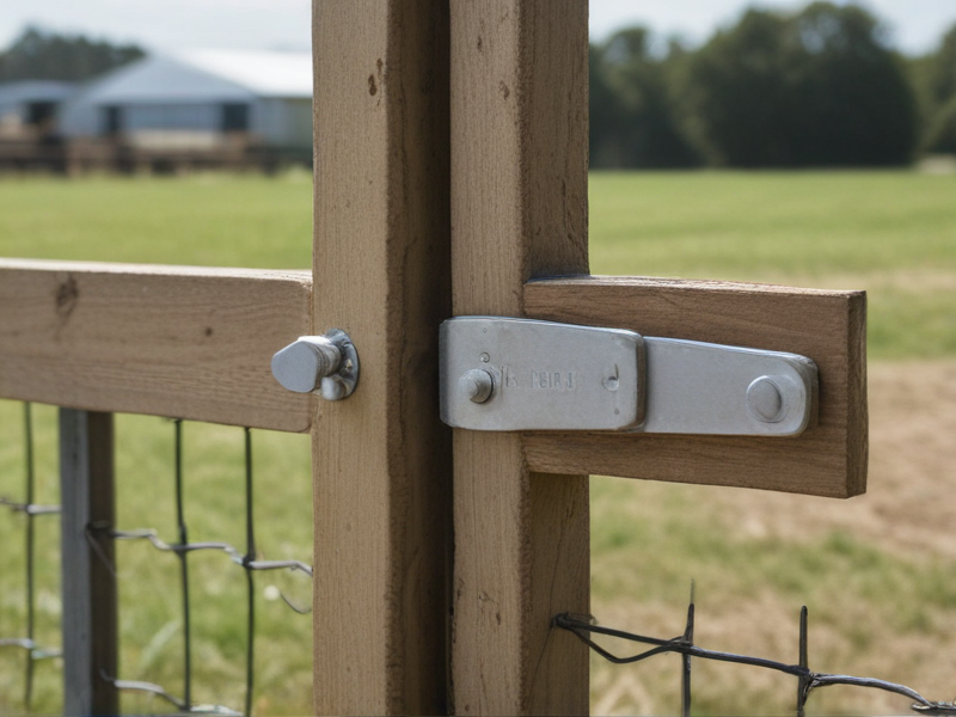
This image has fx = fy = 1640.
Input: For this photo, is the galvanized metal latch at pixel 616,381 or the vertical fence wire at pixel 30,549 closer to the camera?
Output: The galvanized metal latch
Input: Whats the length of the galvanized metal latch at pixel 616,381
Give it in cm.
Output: ~17 cm
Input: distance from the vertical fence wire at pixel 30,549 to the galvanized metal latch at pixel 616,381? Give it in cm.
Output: ~61 cm
